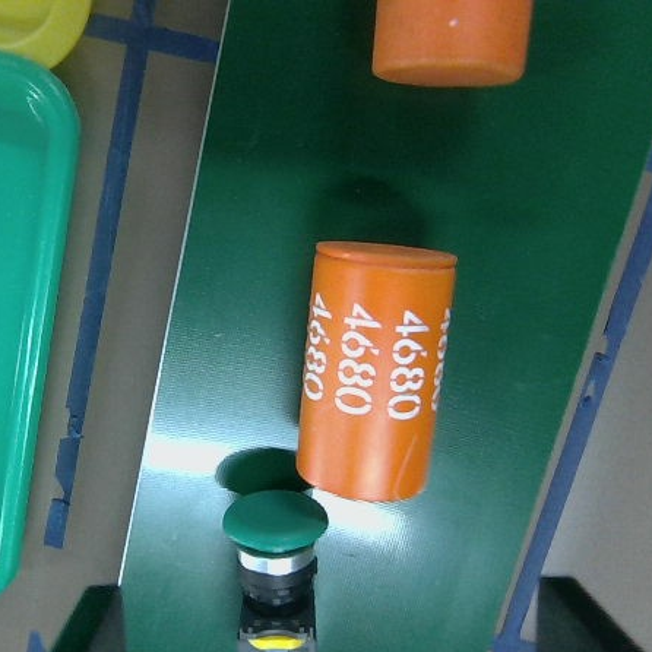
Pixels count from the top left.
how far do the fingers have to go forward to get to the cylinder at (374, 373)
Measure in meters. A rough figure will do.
~0.05 meters
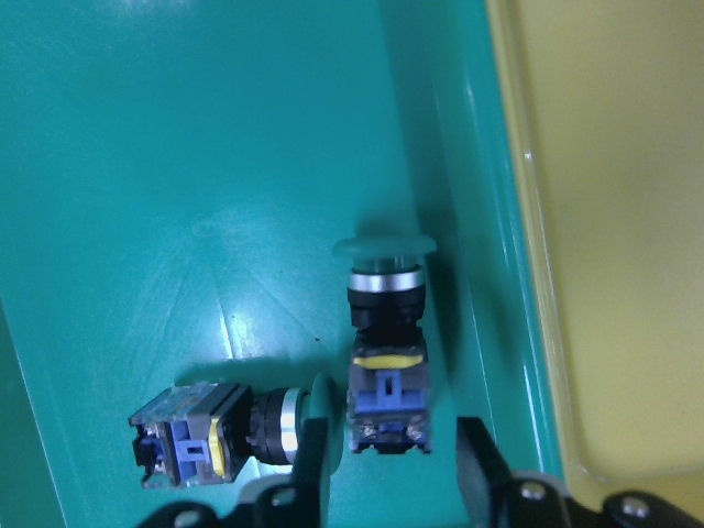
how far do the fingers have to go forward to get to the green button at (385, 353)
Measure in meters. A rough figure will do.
~0.02 meters
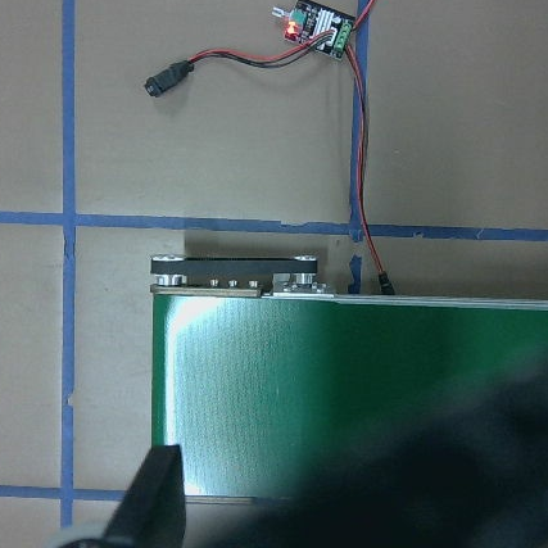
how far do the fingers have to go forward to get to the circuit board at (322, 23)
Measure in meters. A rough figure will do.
~0.34 meters
